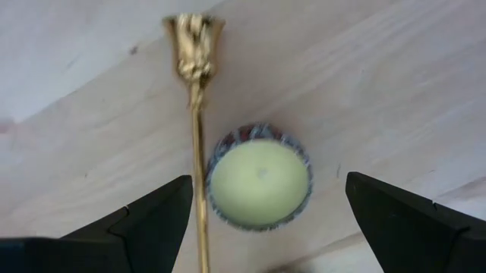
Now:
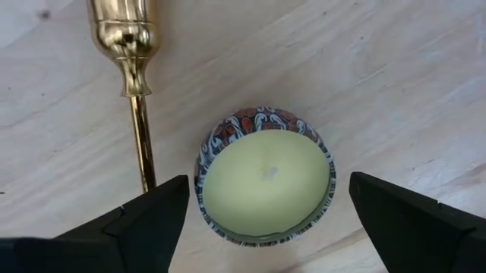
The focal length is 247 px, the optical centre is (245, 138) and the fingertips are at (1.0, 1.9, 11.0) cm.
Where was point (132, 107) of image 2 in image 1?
[193, 115]
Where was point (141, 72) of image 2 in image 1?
[202, 92]
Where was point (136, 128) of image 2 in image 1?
[194, 131]
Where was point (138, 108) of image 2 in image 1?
[198, 116]
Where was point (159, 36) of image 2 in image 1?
[216, 68]
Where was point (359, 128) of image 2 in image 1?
[360, 141]
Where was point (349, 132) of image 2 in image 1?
[352, 144]
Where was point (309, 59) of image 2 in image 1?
[318, 86]
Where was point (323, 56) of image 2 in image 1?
[330, 84]
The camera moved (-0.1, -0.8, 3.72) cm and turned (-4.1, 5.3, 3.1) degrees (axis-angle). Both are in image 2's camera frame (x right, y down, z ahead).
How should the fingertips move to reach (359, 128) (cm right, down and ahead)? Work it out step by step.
Match in image 1: (360, 141)
Lens distortion: small
With the camera's turn undone = (360, 141) rotated by (4.1, -5.3, -3.1) degrees = (333, 118)
Disparity in x = 333 - 359 = -26 px
Pixels from centre = 333 - 245 = 88 px
Depth = (focal length × move right - pixels from centre × move ahead) / disparity = (247 × (-0.1) - 88 × 3.72) / (-26) = (-24.7 - 327.36) / (-26) = -352.06 / (-26) = 13.5 cm
Right of the camera = (x - centre x) × depth / focal length = (359 - 245) × 13.5 / 247 = 6.2 cm
Down from the camera = (y - centre y) × depth / focal length = (128 - 138) × 13.5 / 247 = -0.5 cm
Offset = (right, down, depth) - fingertips = (6.2, -0.5, 13.5) - (1.0, 1.9, 11.0) = (5.2, -2.4, 2.5) cm
If I closed now, would that point be between the fingertips? no
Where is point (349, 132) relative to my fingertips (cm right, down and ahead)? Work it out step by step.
Match in image 1: (352, 144)
Lens distortion: small
With the camera's turn undone = (352, 144) rotated by (4.1, -5.3, -3.1) degrees = (326, 121)
Disparity in x = 326 - 349 = -23 px
Pixels from centre = 326 - 245 = 81 px
Depth = (focal length × move right - pixels from centre × move ahead) / disparity = (247 × (-0.1) - 81 × 3.72) / (-23) = (-24.7 - 301.32) / (-23) = -326.02 / (-23) = 14.2 cm
Right of the camera = (x - centre x) × depth / focal length = (349 - 245) × 14.2 / 247 = 6.0 cm
Down from the camera = (y - centre y) × depth / focal length = (132 - 138) × 14.2 / 247 = -0.3 cm
Offset = (right, down, depth) - fingertips = (6.0, -0.3, 14.2) - (1.0, 1.9, 11.0) = (5.0, -2.2, 3.2) cm
If I closed now, would that point be between the fingertips? no
